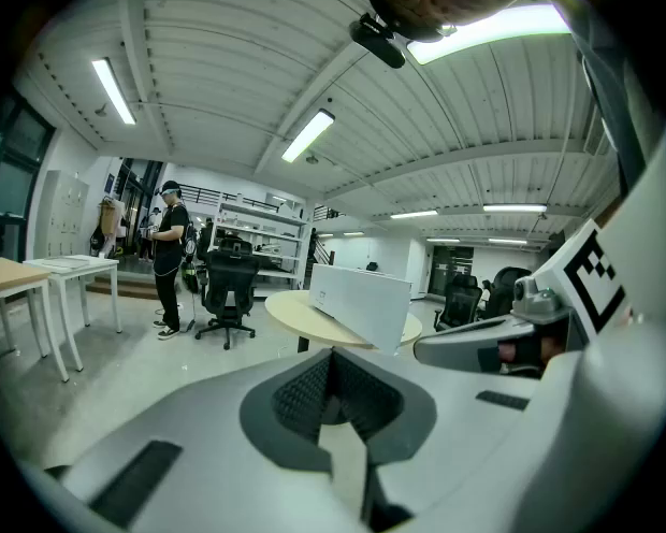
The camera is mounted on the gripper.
Q1. Please report the distance between the lens and the point at (413, 232). [feet] Leave out the unit.
A1. 15.6

Q2. What is the depth value of the point at (445, 160) in feet? Leave out the unit.
A2. 6.3

Q3. What is the distance between the camera and the point at (365, 143) in feet? Leave out the unit.
A3. 6.7

Q4. How far away from the viewer does the point at (229, 363) sit in feet? Leave out the unit.
A4. 3.9

